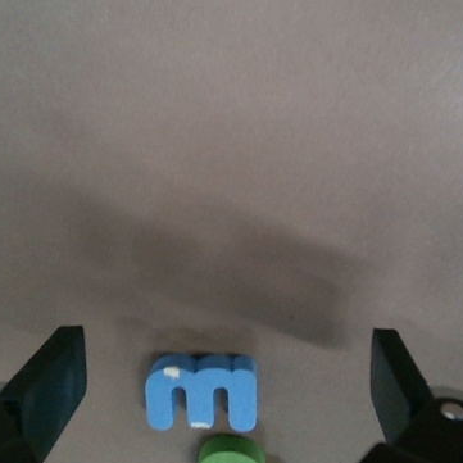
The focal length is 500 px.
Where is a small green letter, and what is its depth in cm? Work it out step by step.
Location: (239, 453)
Edge pixels: (200, 453), (263, 453)
Apparent span = 263 - 200 = 63 px
Physical span ≈ 2.2 cm
Depth = focal length · physical span / apparent span = 500 · 2.2 / 63 = 17.5 cm
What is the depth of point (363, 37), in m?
0.14
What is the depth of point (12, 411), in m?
0.11
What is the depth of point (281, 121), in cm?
14.8
